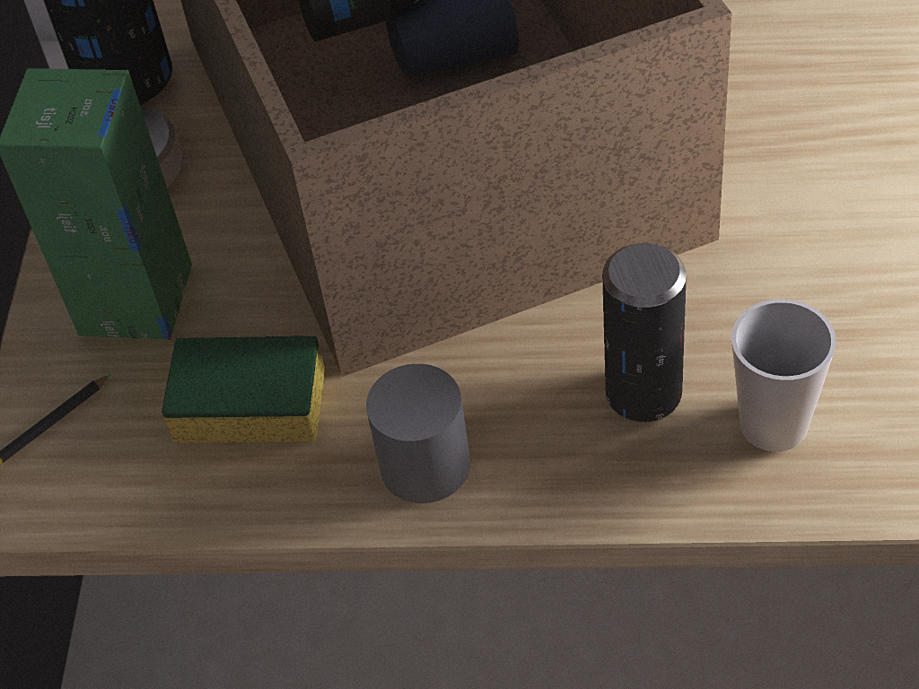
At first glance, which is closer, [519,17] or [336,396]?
[336,396]

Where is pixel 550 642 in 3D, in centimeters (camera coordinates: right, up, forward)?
(11.4, -37.3, 206.0)

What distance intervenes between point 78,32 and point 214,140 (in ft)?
0.44

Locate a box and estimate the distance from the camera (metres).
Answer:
(97, 201), 1.102 metres

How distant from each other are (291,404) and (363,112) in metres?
0.32

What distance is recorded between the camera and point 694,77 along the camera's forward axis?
1.09 m

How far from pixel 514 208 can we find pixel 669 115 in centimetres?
12.2

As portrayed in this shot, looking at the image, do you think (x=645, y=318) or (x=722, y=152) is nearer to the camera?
(x=645, y=318)

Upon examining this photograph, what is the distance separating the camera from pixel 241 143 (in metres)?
1.30

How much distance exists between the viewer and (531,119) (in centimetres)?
106.2

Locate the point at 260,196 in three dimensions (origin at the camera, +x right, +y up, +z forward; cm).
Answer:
(-15.7, 11.7, 130.1)

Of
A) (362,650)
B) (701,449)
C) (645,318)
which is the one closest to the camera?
(645,318)

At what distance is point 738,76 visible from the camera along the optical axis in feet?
4.39

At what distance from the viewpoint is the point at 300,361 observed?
1.15 metres

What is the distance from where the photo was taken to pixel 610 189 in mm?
1143

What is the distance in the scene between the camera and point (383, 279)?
1122mm

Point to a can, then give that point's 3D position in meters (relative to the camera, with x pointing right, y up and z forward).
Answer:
(643,331), at (0.118, 0.008, 1.052)

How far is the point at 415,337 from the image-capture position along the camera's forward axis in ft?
3.88

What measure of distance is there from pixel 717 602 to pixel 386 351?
40.20 inches
